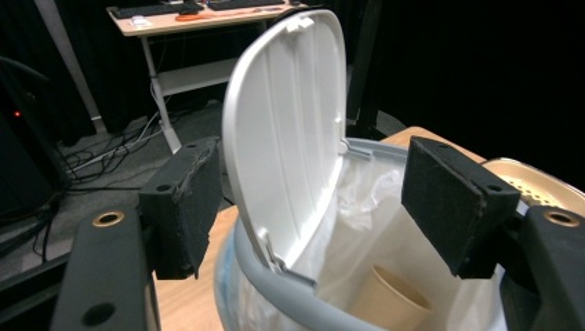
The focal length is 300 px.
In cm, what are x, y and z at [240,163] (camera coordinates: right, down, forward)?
(-2.4, -0.1, 13.9)

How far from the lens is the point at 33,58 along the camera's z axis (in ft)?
5.244

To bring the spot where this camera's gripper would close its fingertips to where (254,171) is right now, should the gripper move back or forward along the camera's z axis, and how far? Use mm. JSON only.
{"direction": "forward", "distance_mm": 47}

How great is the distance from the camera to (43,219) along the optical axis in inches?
55.19

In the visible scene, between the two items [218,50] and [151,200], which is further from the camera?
[218,50]

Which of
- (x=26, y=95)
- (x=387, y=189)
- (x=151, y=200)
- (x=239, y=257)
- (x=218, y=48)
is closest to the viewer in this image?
(x=151, y=200)

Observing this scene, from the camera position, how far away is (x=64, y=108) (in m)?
1.819

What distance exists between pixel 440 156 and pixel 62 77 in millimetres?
2203

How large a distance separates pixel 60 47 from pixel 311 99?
2069 millimetres

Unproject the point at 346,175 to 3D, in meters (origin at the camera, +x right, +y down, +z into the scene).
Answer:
(0.054, 0.010, 0.298)

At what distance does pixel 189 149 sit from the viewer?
94 mm

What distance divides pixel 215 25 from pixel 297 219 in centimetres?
141.8

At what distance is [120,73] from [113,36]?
223 millimetres

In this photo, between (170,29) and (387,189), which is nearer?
(387,189)

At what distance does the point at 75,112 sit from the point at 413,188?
2.284m

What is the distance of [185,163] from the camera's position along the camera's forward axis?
86 mm

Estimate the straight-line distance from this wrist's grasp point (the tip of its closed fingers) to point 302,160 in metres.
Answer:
0.106

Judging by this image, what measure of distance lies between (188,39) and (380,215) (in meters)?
2.073

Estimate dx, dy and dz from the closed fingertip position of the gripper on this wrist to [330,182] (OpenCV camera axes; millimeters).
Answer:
(25, 14, 165)

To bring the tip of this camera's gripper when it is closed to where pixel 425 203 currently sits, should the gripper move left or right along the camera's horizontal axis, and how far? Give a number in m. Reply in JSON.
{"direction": "right", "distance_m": 0.032}

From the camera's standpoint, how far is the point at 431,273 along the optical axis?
1.013 ft

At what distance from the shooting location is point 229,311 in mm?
197

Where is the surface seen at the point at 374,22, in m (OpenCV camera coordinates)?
(0.406, -0.710, 1.478)

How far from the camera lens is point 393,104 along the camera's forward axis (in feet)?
5.532

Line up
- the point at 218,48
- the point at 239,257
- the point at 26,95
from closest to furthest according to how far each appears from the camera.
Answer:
the point at 239,257, the point at 26,95, the point at 218,48

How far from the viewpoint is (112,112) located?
1.950 meters

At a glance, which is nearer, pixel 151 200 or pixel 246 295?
pixel 151 200
